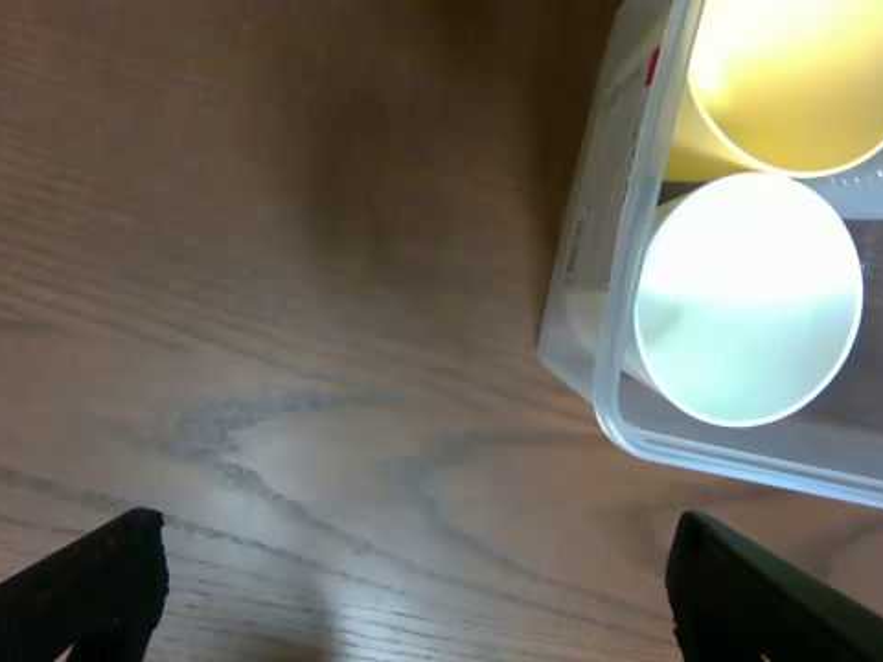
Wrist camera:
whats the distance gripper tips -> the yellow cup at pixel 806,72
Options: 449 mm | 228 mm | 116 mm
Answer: 228 mm
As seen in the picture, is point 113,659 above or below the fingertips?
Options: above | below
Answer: below
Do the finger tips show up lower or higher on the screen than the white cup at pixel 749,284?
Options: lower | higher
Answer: lower
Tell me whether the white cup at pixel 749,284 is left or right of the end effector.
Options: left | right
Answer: right
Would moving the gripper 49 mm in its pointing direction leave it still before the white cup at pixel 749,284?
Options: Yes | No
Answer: Yes
